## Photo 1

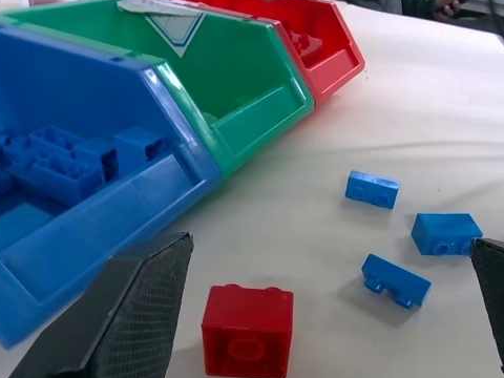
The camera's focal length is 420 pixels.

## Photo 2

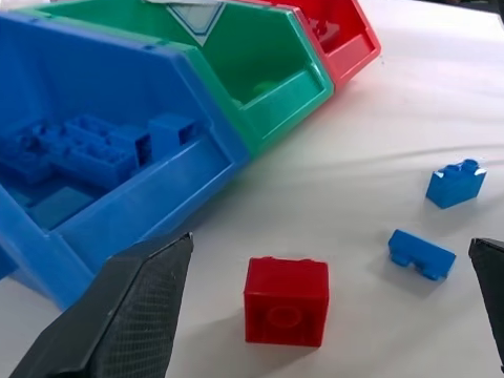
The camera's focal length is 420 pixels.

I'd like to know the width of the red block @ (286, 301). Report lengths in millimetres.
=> 31
